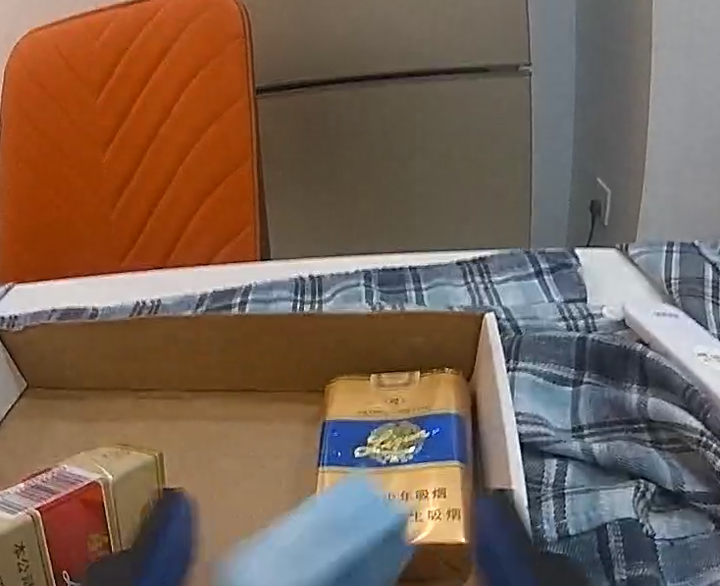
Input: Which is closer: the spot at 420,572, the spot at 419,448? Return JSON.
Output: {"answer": "spot at 420,572"}
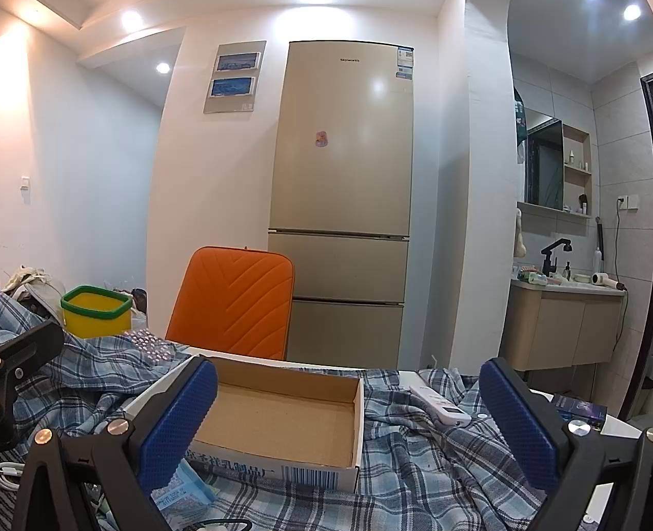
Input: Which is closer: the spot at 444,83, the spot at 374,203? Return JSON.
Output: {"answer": "spot at 374,203"}
